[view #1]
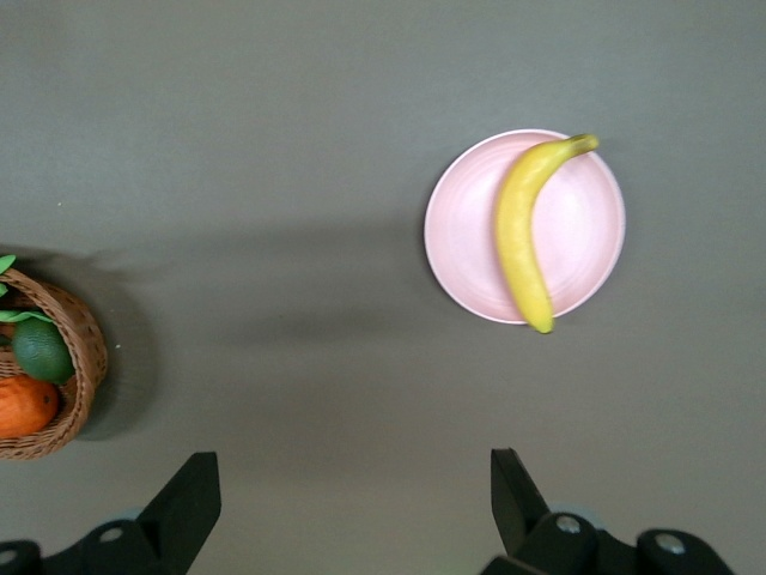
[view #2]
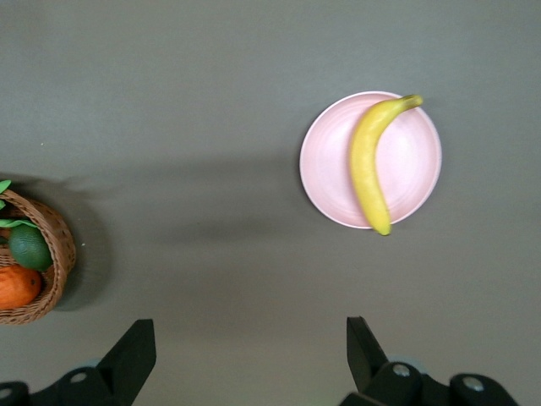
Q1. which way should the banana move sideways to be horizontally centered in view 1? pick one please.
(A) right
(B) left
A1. B

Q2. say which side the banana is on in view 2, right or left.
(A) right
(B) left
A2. A

